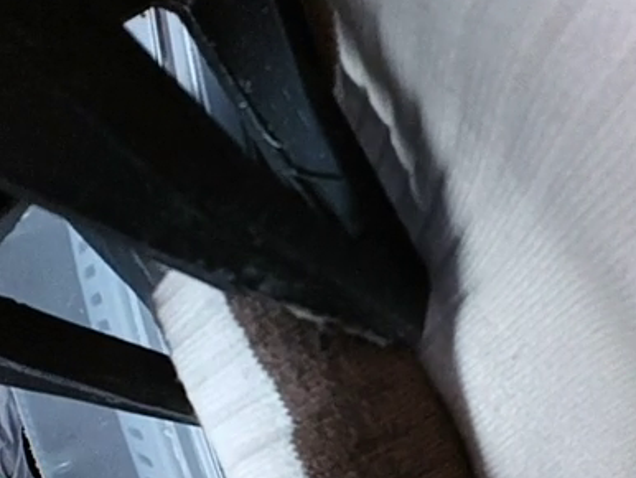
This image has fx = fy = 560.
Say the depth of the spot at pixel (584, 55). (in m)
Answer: 0.058
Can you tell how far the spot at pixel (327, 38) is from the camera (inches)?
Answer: 3.6
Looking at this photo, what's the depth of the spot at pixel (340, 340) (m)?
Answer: 0.074
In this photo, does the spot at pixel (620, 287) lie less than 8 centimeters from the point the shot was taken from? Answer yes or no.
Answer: yes
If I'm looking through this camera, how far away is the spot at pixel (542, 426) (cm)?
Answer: 7.0
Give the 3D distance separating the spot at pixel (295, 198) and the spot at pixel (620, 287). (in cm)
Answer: 4.0
